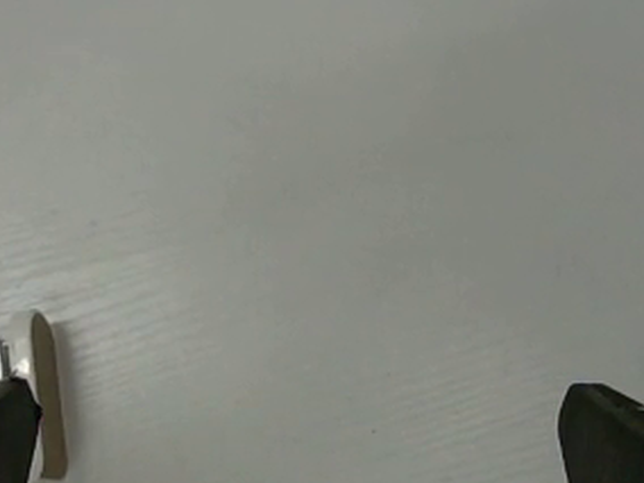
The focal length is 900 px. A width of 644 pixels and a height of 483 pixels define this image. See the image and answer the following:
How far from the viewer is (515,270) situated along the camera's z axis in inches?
12.90

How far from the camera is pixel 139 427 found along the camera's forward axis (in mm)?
315

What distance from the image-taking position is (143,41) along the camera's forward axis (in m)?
0.357

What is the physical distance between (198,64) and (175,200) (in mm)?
57

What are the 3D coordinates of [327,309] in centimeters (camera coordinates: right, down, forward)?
(0.2, 2.5, 32.5)

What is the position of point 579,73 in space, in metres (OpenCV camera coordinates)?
(0.099, -0.064, 0.349)

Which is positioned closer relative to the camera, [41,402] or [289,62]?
[41,402]

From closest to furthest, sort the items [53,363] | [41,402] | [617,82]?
1. [41,402]
2. [53,363]
3. [617,82]

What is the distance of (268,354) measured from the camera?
0.321 m

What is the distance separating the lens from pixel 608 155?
0.340 meters

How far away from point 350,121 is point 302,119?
18 millimetres

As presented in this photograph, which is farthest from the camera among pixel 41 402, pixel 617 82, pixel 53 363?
pixel 617 82

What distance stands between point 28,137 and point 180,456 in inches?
5.45

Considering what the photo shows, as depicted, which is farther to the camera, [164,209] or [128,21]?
[128,21]

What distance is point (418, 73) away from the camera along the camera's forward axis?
35.1 cm

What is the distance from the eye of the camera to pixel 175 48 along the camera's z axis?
0.356 meters

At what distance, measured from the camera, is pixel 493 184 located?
337 mm

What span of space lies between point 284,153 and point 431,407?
4.32 inches

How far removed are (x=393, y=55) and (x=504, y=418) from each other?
0.475 feet

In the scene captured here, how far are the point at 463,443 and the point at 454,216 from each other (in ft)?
0.272

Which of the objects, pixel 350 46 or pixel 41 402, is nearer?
pixel 41 402

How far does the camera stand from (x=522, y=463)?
308mm

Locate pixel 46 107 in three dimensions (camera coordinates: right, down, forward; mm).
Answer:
(-109, -53, 351)
